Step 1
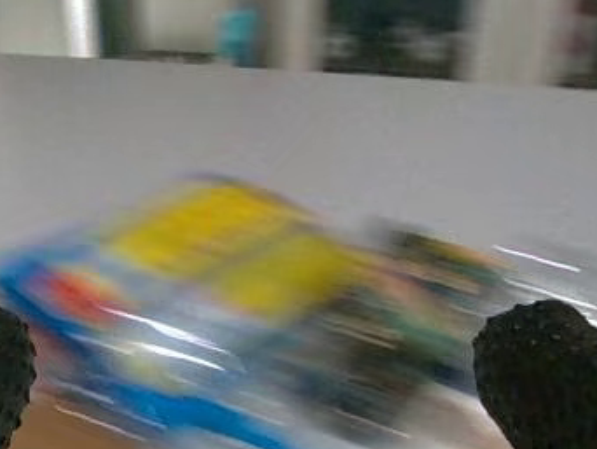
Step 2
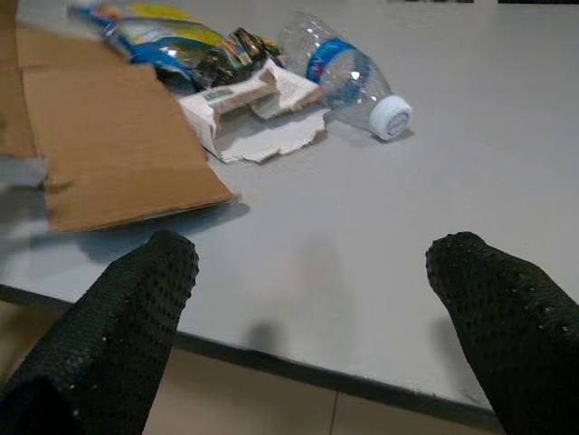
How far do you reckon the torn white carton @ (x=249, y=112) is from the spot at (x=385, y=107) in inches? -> 4.2 in
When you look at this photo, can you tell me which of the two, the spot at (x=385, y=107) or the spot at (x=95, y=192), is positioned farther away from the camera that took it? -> the spot at (x=385, y=107)
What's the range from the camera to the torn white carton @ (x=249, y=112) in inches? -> 11.7 in
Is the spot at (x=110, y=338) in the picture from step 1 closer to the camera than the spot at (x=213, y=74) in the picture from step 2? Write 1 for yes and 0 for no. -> 1
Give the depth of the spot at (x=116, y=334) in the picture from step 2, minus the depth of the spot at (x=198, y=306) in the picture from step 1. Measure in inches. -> -7.5 in
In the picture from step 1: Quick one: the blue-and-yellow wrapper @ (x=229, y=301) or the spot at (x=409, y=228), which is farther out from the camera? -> the spot at (x=409, y=228)
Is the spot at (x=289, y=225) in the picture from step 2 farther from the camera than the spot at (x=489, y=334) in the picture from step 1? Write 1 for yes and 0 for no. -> 1
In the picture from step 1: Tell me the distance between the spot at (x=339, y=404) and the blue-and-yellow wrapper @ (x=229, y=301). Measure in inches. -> 2.1 in
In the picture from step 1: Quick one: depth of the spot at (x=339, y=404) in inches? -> 9.3 in
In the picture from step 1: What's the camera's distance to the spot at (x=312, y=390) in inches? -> 9.5 in
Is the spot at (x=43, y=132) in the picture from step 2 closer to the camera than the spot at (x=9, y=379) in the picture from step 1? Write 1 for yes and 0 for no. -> 0
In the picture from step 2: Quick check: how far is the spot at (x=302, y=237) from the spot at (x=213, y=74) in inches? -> 8.1 in
